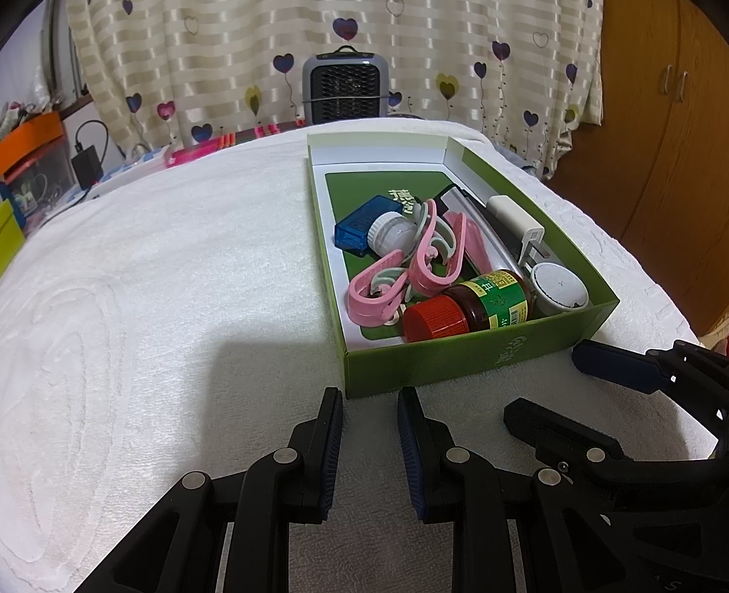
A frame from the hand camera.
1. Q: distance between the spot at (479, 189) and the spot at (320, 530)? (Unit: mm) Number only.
264
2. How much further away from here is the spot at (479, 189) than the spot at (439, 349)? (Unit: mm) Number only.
134
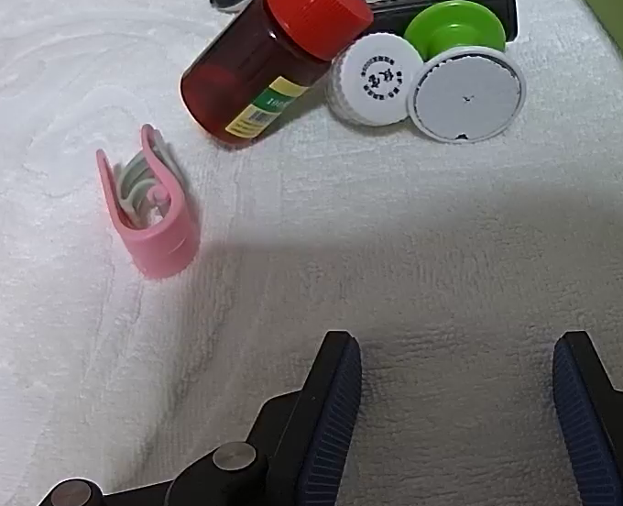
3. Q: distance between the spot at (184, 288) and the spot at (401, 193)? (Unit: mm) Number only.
65
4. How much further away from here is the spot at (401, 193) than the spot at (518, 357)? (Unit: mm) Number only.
33
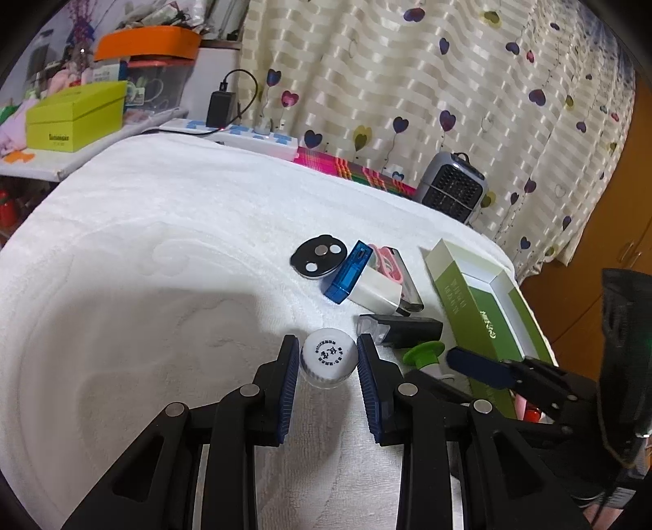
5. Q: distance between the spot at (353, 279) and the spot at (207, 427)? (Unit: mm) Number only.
147
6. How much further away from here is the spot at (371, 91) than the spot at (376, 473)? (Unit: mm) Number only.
386
